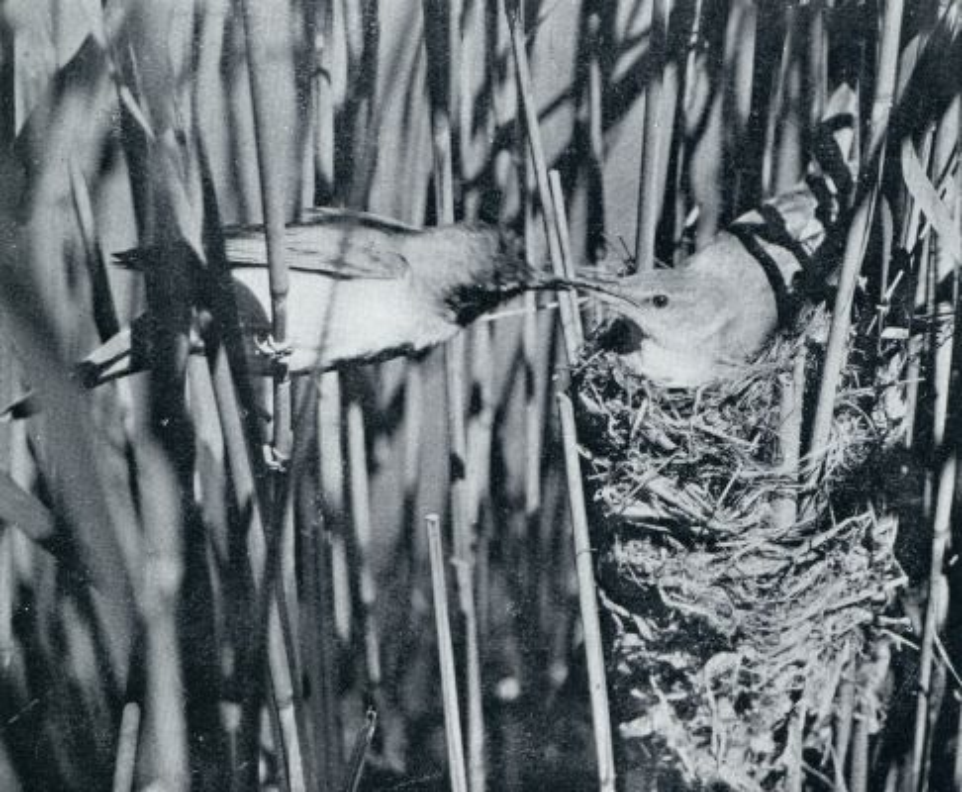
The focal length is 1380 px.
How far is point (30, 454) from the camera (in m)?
0.326
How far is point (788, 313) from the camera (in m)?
0.344
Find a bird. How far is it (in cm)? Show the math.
Pixel: (347, 294)
Edges: (82, 361), (600, 286)
Apparent size = sqrt((600 - 82)^2 + (361 - 286)^2) = 523 px
True size ≈ 12.8 cm
Depth = focal length * true size / apparent size = 1380 * 12.8 / 523 = 33.8 cm
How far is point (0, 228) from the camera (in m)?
0.315
